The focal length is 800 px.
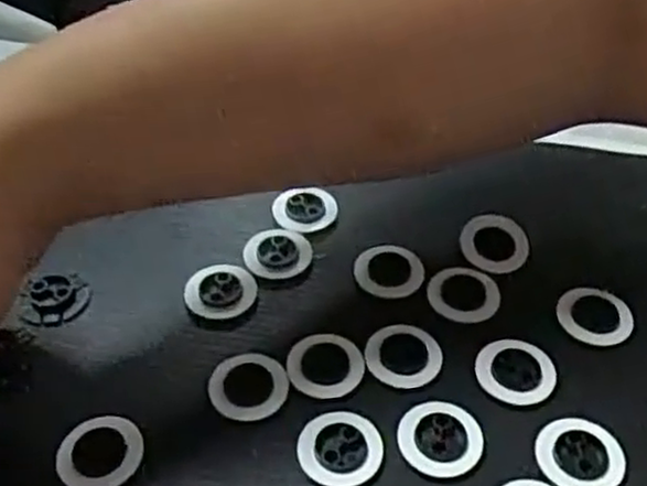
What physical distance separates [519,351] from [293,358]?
0.272 ft

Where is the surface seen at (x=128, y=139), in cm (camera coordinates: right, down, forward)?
(-5.8, -3.1, 23.8)

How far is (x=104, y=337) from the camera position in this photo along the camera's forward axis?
0.309 m

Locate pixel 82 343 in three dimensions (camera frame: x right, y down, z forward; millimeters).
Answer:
(-92, 38, 306)

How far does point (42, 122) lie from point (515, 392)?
181 mm

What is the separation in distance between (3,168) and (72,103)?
2.7 centimetres

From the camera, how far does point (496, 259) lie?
1.088 feet

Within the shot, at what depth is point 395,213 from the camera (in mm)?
349

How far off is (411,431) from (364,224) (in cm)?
10.2

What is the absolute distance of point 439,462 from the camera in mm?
265

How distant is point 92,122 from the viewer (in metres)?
0.229

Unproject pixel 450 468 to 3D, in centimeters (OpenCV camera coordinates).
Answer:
(4.2, 7.4, 26.4)

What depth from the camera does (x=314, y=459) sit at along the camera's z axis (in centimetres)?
26.5

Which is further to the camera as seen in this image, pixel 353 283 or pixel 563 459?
pixel 353 283

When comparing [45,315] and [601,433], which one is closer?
[601,433]

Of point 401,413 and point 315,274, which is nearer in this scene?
point 401,413

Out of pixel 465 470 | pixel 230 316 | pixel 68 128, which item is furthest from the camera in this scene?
pixel 230 316

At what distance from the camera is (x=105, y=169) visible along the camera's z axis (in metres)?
0.242

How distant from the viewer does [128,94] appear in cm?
22.8

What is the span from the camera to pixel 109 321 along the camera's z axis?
1.033 feet

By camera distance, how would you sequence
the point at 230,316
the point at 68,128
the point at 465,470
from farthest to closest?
the point at 230,316 → the point at 465,470 → the point at 68,128

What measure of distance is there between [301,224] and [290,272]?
29 millimetres
